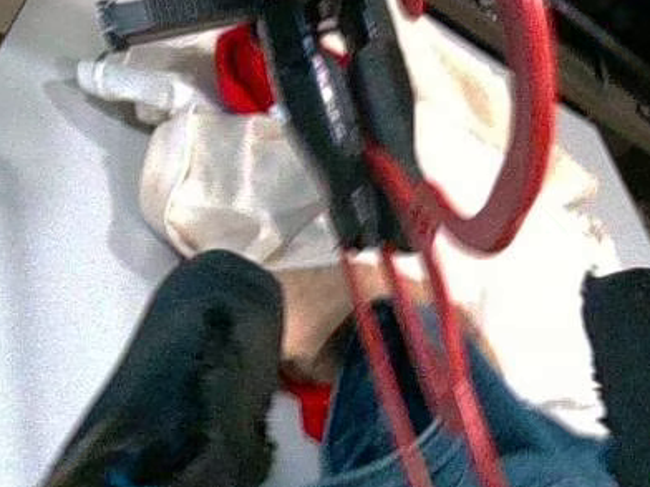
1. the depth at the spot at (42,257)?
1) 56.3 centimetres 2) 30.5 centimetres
2
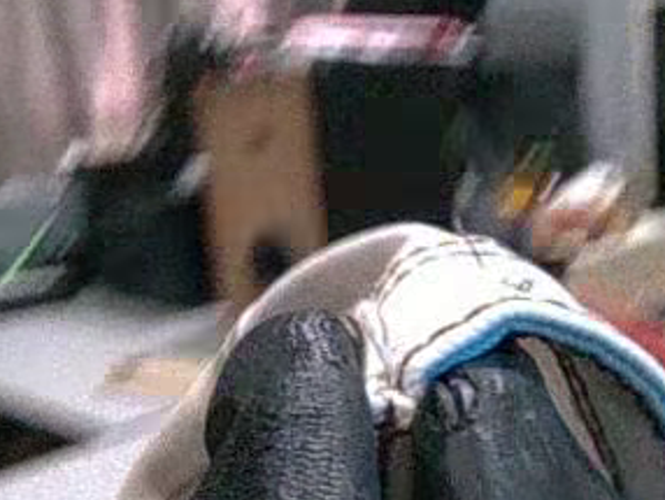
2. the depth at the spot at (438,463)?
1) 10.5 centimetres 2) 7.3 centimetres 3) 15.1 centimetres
2
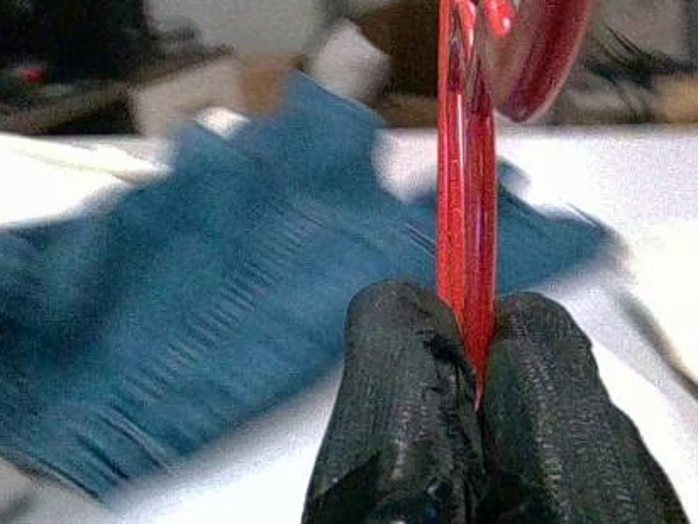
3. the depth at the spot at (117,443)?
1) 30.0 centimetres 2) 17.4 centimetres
1
